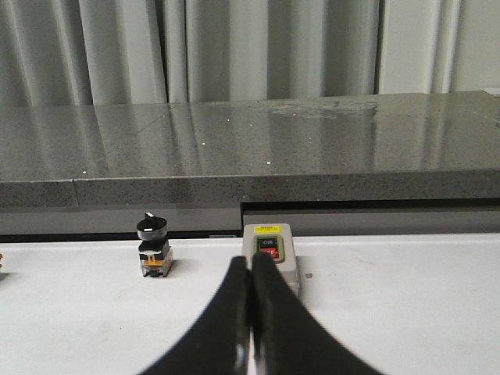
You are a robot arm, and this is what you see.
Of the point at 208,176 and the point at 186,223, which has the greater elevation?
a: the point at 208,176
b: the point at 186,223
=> a
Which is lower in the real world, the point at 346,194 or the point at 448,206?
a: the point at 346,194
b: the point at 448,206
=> b
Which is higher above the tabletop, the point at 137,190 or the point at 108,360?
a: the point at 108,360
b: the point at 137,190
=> b
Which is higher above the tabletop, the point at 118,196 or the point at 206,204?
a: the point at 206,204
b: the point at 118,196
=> b
